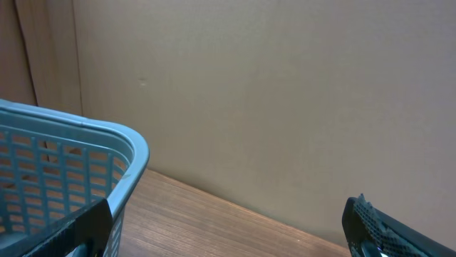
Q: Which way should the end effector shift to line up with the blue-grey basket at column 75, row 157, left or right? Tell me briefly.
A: Left, judging by the image.
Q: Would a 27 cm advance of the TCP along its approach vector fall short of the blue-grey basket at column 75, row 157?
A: no
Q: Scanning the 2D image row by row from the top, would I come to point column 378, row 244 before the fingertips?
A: No.
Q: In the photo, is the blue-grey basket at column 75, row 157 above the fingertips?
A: Yes.
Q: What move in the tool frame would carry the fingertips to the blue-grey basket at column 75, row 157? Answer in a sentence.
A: It's 21.9 cm left, 10.8 cm down and 20.5 cm forward.
